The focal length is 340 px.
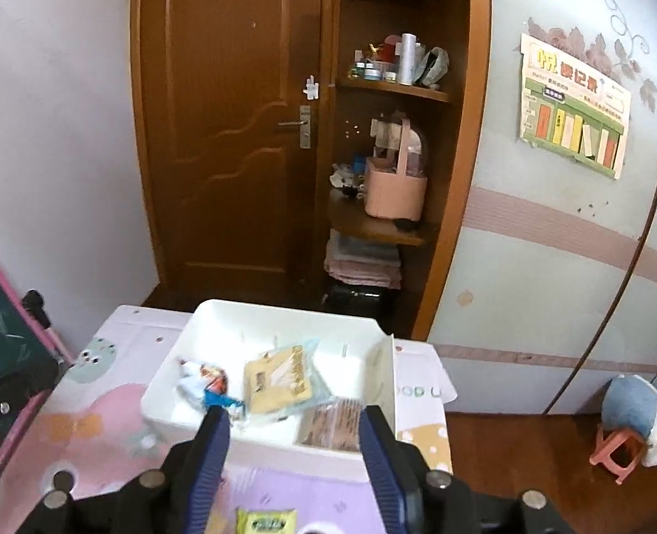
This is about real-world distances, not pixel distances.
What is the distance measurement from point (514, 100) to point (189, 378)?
91.3 cm

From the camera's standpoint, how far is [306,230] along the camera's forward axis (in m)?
1.580

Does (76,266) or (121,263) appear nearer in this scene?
(76,266)

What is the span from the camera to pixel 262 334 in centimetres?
55.7

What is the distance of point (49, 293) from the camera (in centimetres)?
88.7

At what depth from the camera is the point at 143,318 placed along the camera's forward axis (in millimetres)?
609

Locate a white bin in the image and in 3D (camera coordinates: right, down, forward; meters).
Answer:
[167,389], at (-0.222, 0.165, 0.408)

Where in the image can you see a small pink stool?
(617, 451)

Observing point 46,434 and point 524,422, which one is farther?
point 524,422

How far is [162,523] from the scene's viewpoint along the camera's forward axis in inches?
2.14

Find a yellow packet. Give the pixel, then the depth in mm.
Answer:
[278,381], 463 mm

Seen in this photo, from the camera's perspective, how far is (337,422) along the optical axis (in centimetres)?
39.9

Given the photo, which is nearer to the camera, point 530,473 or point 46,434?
point 46,434

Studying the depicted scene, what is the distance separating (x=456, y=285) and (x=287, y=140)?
91.0 cm

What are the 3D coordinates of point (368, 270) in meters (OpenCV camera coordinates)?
(0.147, 0.011, 1.237)

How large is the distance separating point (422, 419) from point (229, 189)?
1333 millimetres

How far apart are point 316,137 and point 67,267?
43.98 inches

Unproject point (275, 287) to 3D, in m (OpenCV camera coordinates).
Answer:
(-0.273, 0.103, 1.738)

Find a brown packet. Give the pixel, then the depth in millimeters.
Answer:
[332, 426], 393 millimeters

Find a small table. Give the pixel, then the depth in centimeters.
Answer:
[420,364], 57.1 centimeters

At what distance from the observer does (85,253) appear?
3.596ft

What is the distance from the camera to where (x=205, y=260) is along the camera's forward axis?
168.9cm

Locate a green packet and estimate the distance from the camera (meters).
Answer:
[264,525], 0.293 meters
